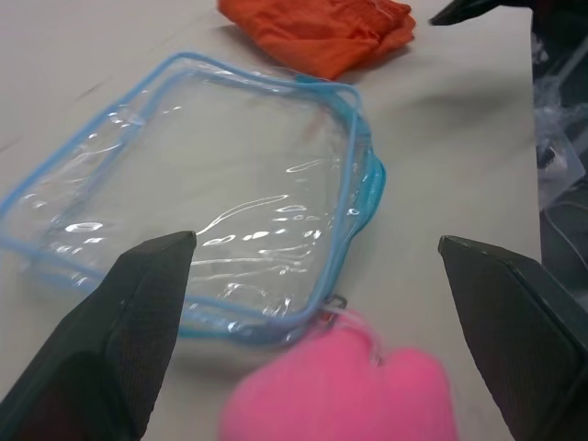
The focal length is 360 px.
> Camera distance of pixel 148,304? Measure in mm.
69 millimetres.
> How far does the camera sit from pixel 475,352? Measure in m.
0.082 metres.
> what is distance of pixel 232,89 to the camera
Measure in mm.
338 millimetres.
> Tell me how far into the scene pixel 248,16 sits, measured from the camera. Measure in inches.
15.0 inches.
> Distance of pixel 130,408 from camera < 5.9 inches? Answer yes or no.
Yes.
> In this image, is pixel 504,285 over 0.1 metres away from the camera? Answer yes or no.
No.
